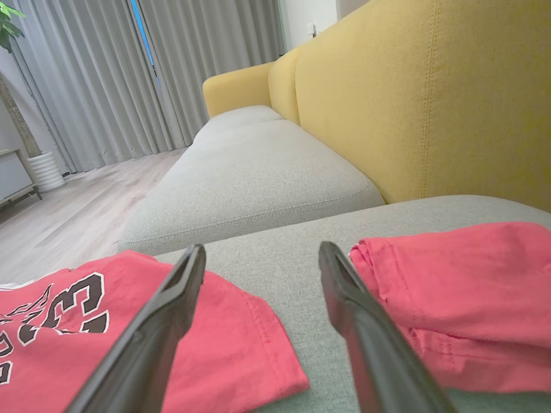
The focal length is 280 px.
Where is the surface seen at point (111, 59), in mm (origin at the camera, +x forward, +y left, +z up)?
(3079, 1791, 1606)

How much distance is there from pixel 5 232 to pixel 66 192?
79.5 cm

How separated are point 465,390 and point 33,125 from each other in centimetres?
410.5

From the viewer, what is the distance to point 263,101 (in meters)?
2.57

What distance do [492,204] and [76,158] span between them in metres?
4.09

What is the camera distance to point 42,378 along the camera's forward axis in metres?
0.19

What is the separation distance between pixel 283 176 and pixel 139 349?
0.57m

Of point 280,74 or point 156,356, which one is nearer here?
point 156,356

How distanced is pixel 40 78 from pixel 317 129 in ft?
11.64

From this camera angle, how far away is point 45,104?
3.12 m

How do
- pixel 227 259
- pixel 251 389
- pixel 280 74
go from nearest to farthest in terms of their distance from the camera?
1. pixel 251 389
2. pixel 227 259
3. pixel 280 74

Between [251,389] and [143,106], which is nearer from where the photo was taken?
[251,389]

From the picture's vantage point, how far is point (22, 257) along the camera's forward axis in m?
1.38

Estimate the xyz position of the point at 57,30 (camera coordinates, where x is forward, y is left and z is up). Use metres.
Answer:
(2.903, 2.292, 1.869)

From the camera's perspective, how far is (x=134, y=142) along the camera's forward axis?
11.182 ft

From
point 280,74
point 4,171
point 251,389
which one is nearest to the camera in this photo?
point 251,389

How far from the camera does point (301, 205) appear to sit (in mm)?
544

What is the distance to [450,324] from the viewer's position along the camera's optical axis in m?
0.15

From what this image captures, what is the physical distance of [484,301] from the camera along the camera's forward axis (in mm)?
160

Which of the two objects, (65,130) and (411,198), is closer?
(411,198)

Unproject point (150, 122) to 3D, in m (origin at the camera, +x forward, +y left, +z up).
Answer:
(3.356, 1.484, 0.998)

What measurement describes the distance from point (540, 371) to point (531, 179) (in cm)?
49.7

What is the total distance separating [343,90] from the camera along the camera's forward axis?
2.493ft
